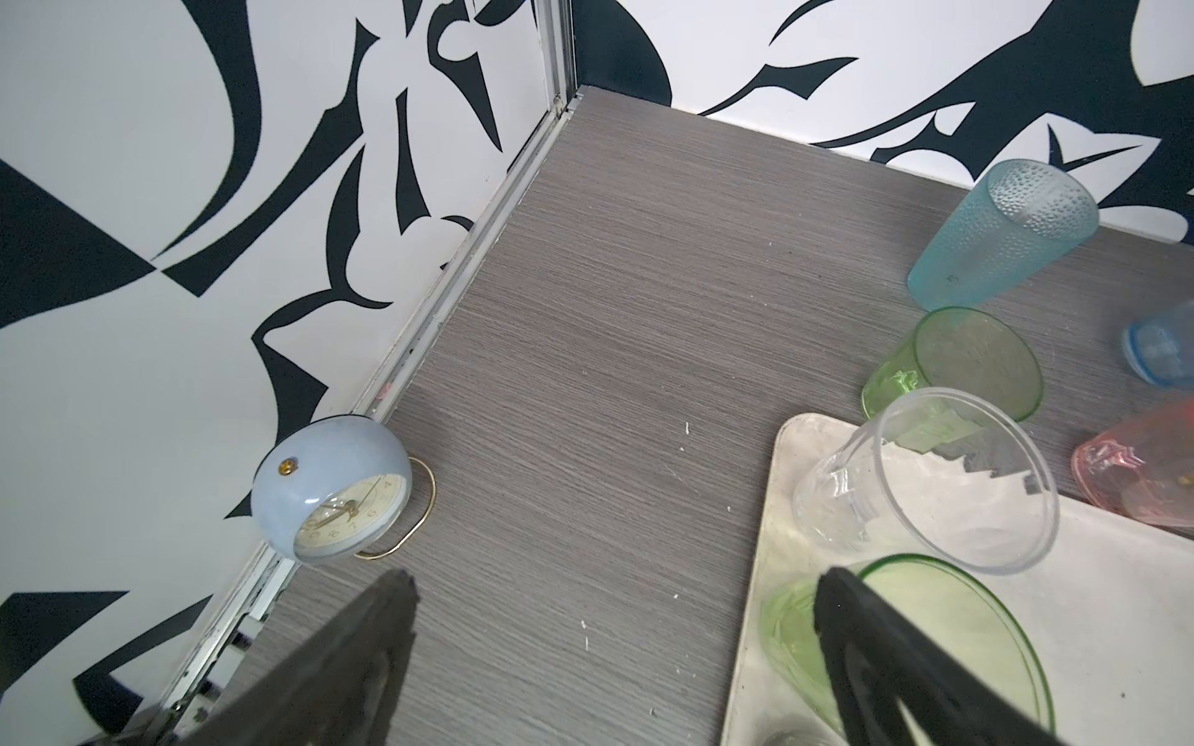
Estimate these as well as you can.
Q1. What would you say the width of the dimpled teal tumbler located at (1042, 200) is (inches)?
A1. Maybe 3.0 in.

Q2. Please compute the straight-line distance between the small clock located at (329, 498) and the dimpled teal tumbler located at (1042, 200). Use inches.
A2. About 21.9 in.

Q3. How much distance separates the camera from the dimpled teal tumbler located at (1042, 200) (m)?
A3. 0.333 m, roughly.

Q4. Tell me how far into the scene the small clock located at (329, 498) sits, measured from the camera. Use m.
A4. I'd say 0.249 m.

